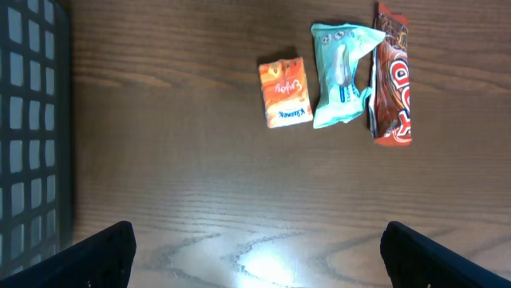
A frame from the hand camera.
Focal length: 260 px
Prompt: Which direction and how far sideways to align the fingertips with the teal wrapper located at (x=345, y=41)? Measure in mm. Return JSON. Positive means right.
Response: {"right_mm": 96}

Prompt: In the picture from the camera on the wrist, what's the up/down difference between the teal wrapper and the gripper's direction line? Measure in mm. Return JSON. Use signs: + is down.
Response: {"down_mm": -49}

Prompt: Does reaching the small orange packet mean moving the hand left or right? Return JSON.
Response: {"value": "right"}

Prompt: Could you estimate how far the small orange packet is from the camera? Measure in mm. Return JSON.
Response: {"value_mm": 295}

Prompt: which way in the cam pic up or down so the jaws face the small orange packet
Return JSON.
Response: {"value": "up"}

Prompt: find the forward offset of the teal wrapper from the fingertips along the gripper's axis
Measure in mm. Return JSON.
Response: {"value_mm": 234}

